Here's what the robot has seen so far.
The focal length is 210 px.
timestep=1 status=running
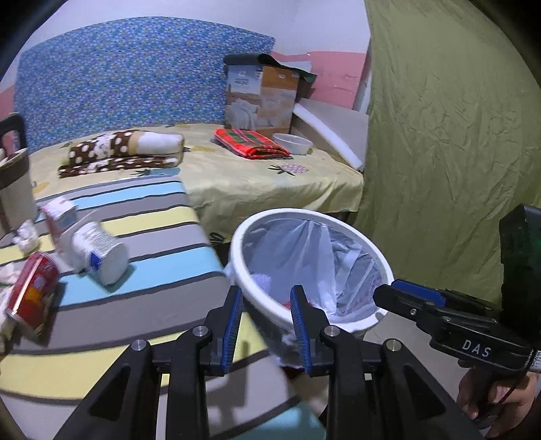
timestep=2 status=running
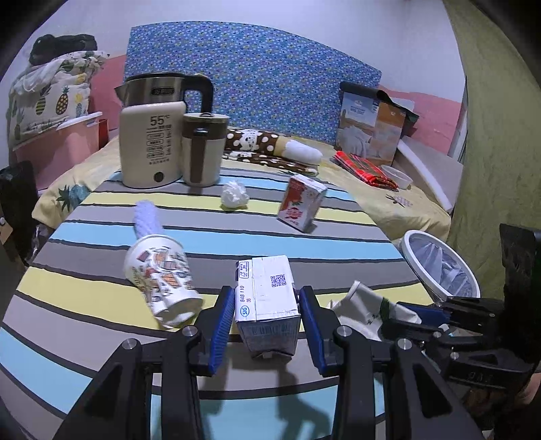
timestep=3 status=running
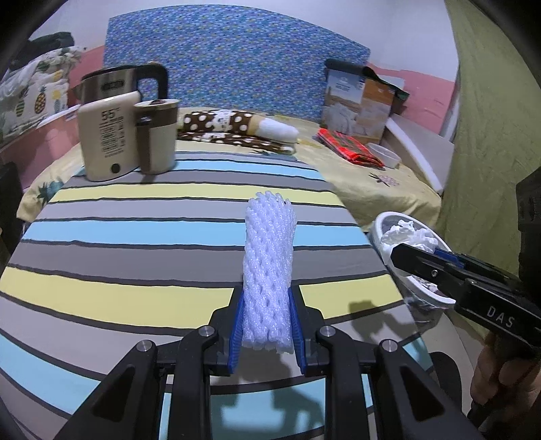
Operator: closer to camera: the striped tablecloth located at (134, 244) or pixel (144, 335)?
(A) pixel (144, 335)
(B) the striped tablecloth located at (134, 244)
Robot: A
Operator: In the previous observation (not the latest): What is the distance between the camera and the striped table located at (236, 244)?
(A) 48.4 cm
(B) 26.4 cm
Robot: B
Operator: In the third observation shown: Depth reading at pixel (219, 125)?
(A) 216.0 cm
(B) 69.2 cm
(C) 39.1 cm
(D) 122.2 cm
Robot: B
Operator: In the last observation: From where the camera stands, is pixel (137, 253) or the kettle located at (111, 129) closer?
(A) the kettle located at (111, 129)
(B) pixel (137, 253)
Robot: B
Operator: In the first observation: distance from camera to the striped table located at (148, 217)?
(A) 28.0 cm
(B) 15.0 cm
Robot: A
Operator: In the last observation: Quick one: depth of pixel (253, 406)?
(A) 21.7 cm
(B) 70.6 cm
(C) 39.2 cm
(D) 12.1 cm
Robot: D
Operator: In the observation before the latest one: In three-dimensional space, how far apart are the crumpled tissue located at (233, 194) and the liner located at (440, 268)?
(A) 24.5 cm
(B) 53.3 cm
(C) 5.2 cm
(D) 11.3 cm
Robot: B
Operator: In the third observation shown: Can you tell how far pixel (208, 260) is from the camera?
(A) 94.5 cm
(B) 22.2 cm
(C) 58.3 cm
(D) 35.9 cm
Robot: B
